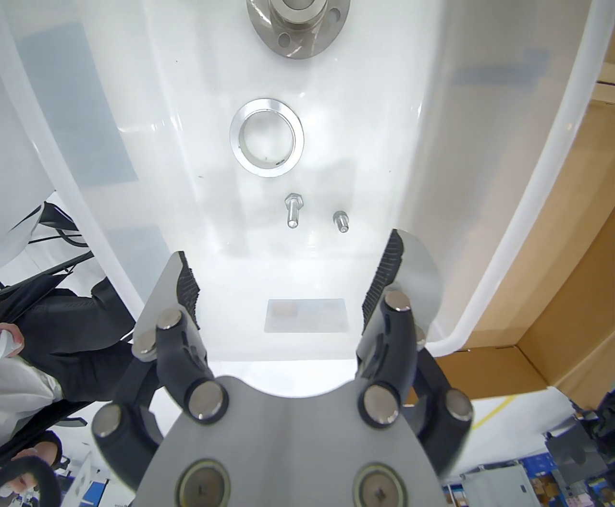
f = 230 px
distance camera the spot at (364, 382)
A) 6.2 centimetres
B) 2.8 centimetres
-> A) 6.2 centimetres
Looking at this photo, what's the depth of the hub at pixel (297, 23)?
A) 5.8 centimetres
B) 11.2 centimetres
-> B) 11.2 centimetres
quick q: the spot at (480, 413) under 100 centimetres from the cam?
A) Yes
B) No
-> B) No
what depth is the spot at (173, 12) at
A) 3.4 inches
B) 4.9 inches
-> B) 4.9 inches
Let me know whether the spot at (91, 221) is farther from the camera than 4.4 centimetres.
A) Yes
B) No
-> A) Yes
